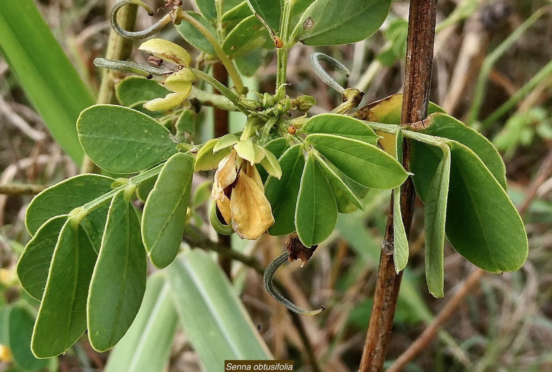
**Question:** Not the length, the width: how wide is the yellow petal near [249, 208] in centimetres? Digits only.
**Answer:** 1

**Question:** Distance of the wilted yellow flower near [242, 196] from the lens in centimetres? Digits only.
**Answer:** 18

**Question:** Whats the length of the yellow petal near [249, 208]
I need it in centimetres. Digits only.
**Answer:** 2

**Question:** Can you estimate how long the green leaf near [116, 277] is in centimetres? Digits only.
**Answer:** 5

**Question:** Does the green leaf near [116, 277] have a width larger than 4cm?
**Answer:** nope

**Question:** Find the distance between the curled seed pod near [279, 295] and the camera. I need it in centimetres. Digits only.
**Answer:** 21

